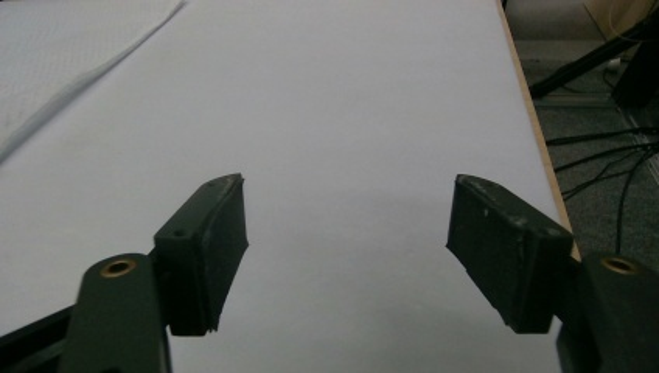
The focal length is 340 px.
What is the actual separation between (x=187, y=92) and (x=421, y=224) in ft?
0.687

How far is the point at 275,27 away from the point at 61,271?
0.875 feet

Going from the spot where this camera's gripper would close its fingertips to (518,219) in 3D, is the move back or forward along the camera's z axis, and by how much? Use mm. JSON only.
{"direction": "back", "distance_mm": 38}

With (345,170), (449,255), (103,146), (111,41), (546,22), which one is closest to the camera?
(449,255)

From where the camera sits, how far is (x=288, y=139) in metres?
0.211

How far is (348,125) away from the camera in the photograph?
0.696 feet

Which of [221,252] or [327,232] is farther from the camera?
[327,232]

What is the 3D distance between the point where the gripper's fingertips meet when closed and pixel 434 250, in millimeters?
54

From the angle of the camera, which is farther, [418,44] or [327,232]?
[418,44]

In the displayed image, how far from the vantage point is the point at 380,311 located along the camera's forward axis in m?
0.132

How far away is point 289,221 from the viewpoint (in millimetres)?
168

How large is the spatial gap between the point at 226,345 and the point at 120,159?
15.3 centimetres

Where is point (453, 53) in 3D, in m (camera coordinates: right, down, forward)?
(0.093, -0.099, 0.252)

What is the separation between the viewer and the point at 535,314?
0.071 meters

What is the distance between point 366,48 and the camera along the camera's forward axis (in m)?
0.274

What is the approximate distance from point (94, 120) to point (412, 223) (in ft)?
0.819

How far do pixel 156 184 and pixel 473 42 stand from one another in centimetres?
24.8

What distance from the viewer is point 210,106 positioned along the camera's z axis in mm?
249

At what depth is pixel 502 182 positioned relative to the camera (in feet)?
0.539

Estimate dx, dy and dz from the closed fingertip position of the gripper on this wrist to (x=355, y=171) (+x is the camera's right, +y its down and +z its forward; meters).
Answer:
(0.005, -0.014, 0.072)

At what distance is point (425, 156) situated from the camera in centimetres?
18.4

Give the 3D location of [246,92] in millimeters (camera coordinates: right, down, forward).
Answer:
(-62, -71, 256)

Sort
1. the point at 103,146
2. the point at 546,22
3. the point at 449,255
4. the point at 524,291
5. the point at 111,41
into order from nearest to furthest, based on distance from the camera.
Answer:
the point at 524,291, the point at 449,255, the point at 103,146, the point at 111,41, the point at 546,22

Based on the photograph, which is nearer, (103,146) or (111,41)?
(103,146)

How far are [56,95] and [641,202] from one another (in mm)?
1113

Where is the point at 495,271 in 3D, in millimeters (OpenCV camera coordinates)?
(40, 20, 80)

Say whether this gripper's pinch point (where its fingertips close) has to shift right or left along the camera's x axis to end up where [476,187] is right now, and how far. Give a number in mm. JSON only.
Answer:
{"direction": "right", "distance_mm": 31}
